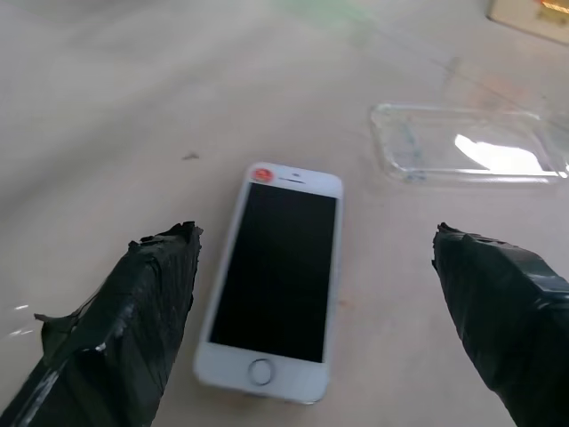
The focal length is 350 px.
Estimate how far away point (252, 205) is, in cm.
17.9
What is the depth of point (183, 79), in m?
0.230
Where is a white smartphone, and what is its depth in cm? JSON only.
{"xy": [265, 335], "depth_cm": 14.3}
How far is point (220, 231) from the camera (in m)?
0.172
